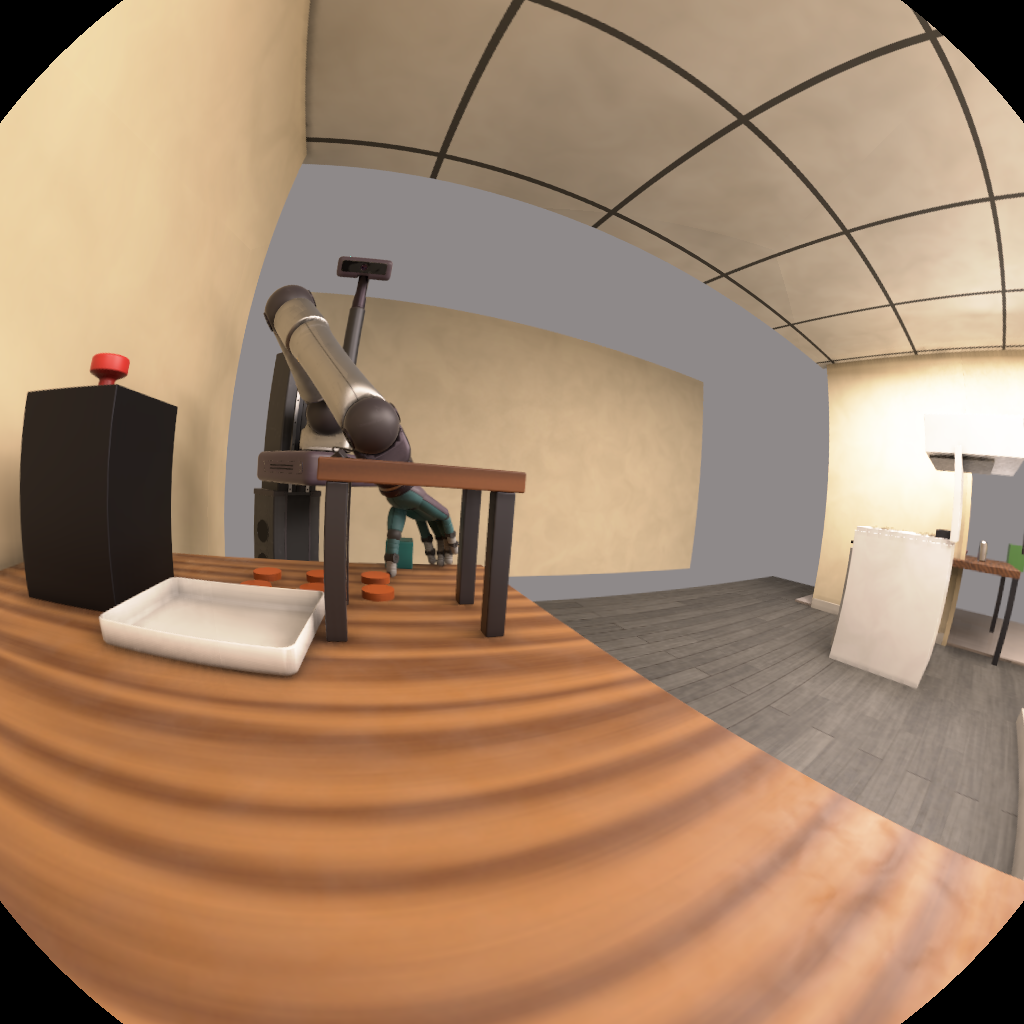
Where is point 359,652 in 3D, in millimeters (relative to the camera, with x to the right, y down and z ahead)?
(-132, 121, 302)

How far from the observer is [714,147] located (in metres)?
1.01

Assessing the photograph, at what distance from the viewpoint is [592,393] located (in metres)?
4.21

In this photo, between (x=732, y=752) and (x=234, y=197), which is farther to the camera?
(x=234, y=197)

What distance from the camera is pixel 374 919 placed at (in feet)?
0.25

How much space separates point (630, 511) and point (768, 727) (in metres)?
3.43

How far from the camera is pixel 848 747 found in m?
1.00

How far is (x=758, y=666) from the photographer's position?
6.365ft

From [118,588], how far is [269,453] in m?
0.68

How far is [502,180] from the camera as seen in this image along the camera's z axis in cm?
152.4

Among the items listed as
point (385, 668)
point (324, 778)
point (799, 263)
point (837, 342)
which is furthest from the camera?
point (837, 342)

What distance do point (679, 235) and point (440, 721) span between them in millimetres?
2628

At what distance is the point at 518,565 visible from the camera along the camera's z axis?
4.07m

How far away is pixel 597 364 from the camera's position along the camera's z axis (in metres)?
4.20

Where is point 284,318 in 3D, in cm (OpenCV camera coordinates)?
(-38.0, -32.3, 51.4)

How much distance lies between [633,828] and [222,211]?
5.014 feet

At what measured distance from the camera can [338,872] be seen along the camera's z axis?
0.09 m

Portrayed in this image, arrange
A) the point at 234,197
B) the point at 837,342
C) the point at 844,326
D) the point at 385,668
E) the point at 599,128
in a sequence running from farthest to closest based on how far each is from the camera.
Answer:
the point at 837,342 > the point at 844,326 > the point at 599,128 > the point at 234,197 > the point at 385,668

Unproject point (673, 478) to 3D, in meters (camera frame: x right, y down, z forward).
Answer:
(2.135, -0.443, 4.812)

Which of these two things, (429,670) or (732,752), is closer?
(732,752)

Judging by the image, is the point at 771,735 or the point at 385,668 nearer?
the point at 385,668

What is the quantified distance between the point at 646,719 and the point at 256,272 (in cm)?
189.7

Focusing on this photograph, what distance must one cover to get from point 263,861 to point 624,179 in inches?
92.73
